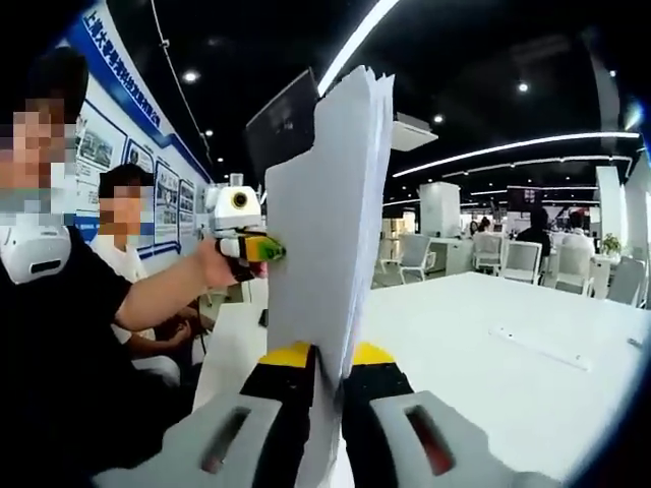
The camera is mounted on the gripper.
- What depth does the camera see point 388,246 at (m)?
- I'd estimate 5.222 m.
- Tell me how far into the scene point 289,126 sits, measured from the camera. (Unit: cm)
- About 78.0 cm.
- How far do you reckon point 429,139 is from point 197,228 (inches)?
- It's about 187.3 in.
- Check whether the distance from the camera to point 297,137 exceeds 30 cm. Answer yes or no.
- Yes.
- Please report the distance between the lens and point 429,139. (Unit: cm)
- Point 429,139 sits about 291.4 cm away.
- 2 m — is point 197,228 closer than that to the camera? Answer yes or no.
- No.
